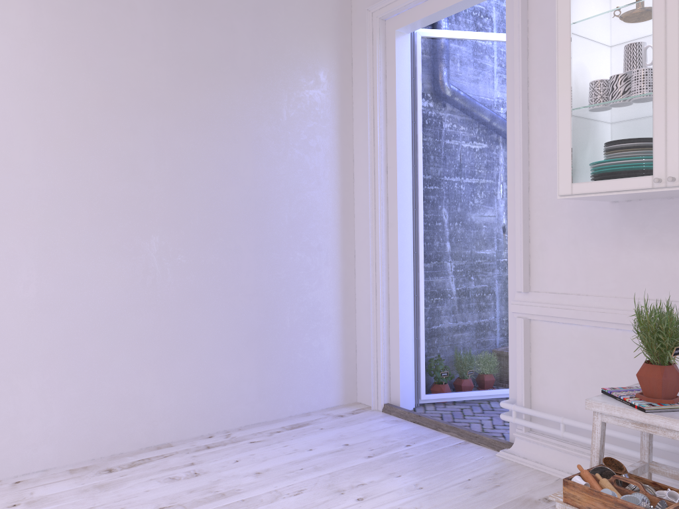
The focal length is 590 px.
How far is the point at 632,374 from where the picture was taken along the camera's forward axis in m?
2.45

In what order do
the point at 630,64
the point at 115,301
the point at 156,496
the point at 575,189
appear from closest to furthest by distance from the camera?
the point at 630,64 → the point at 575,189 → the point at 156,496 → the point at 115,301

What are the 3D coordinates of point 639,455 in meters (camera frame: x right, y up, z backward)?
(1.21, -0.81, -2.37)

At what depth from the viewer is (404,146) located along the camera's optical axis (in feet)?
12.1

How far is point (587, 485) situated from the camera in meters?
1.82

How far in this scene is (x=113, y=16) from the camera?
3004mm

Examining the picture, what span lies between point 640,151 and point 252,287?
2207mm

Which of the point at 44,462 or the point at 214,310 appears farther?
the point at 214,310

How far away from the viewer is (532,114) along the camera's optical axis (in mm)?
2809

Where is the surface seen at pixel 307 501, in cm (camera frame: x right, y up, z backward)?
(-13, -103, -245)

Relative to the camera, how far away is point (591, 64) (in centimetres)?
215

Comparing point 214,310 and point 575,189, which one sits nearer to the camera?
point 575,189

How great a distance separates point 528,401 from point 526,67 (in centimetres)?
161

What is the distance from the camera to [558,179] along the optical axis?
2.26m

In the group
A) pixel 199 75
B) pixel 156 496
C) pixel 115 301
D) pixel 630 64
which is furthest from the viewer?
pixel 199 75

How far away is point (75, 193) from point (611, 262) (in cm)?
252

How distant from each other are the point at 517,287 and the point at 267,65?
1.96 meters

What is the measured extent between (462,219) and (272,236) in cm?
125

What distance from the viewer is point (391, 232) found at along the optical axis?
146 inches

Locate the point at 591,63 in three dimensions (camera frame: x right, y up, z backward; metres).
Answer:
(0.92, 0.70, -2.15)

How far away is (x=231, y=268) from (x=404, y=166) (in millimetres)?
1247

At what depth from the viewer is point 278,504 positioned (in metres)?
2.43

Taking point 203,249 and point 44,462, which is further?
point 203,249
